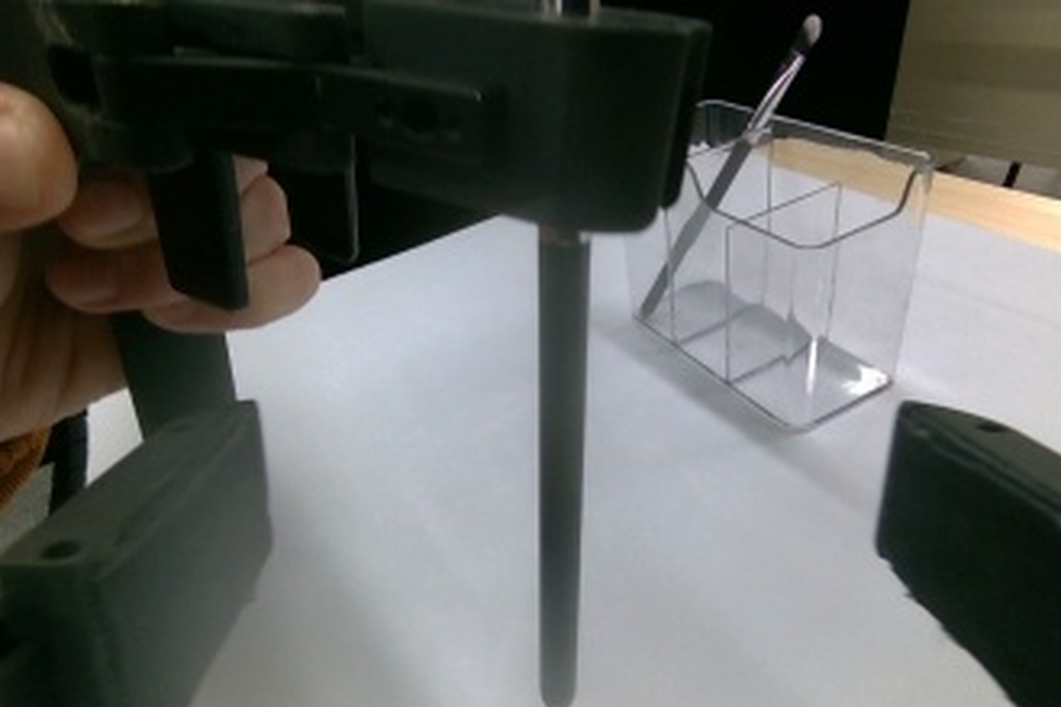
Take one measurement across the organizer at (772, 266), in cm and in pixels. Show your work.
True span ≈ 11.6 cm
Opposite edges: (741, 392), (808, 123)
Apparent span = √((808 − 741)² + (392 − 123)²) = 277 px
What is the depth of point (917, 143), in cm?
150.7
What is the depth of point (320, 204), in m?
0.149
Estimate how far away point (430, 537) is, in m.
0.283
